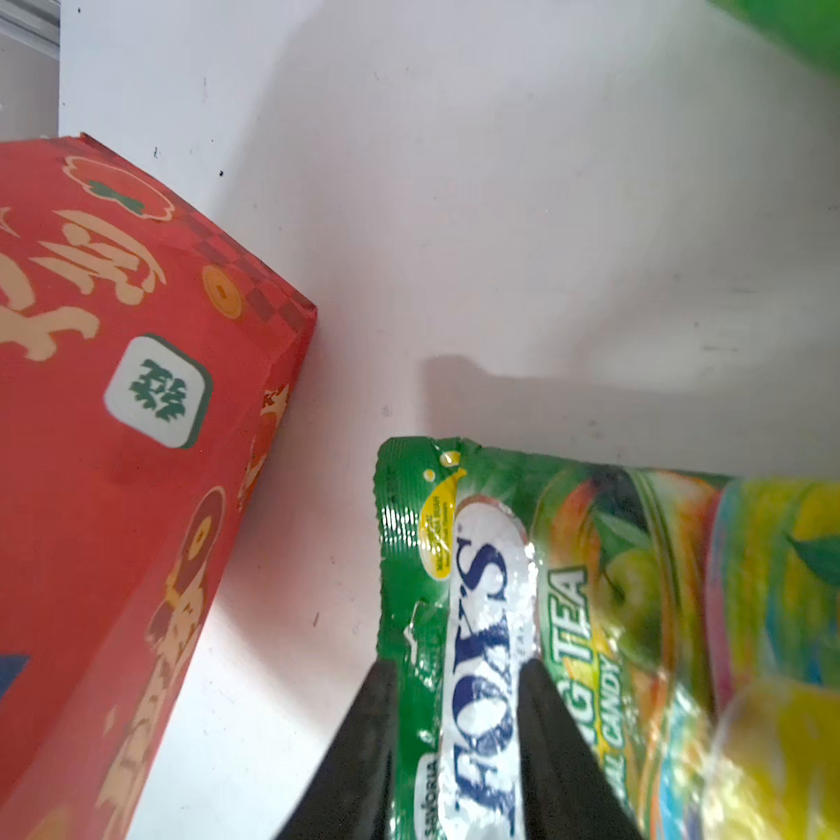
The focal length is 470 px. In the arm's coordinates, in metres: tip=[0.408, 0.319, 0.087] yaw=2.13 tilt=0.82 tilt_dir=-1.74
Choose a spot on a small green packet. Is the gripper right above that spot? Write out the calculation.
Small green packet: pixel (544, 555)
Going straight down, the gripper lands at: (538, 623)
Offset right in the picture ≈ 0.003 m
Offset up in the picture ≈ 0.017 m
Picture right, in the arm's axes = (cos(yaw), sin(yaw)) = (cos(2.13), sin(2.13)) = (-0.531, 0.848)
Picture up, in the arm's axes = (-sin(yaw), cos(yaw)) = (-0.848, -0.531)
Move = offset right × picture right + offset up × picture up = 0.003 × (-0.531, 0.848) + 0.017 × (-0.848, -0.531) = (-0.016, -0.006) m
Target = tip + move = (0.408, 0.319) + (-0.016, -0.006) = (0.392, 0.313) m
Length of the move = √((-0.016)² + (-0.006)²) = 0.017 m
Lined up (within 0.02 m)? 0.017 < 0.02, so yes
